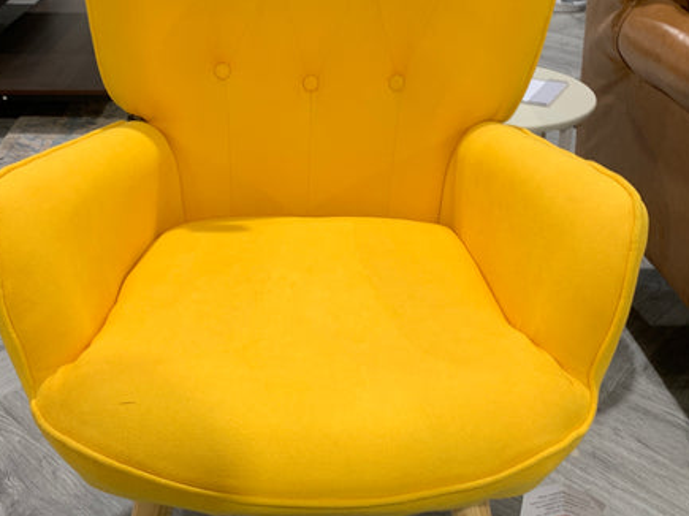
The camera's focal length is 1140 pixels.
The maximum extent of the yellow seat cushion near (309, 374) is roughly 0.55 m.
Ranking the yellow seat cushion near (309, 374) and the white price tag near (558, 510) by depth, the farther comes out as the white price tag.
